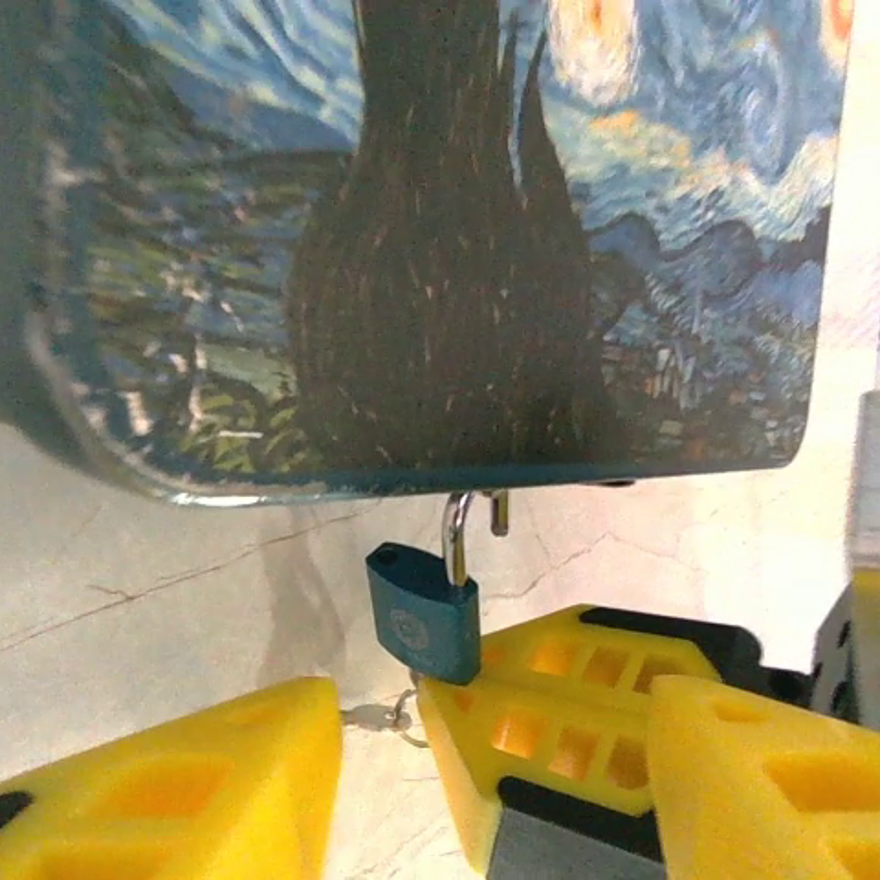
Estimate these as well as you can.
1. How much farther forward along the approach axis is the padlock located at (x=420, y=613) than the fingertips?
0.046 metres
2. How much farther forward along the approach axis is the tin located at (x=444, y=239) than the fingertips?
0.008 metres
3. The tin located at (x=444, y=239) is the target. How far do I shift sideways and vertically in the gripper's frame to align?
Left 0.005 metres, up 0.058 metres
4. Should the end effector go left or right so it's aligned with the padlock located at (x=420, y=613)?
Left
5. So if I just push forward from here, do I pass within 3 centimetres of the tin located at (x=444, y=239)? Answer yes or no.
No
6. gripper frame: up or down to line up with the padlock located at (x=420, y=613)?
Down
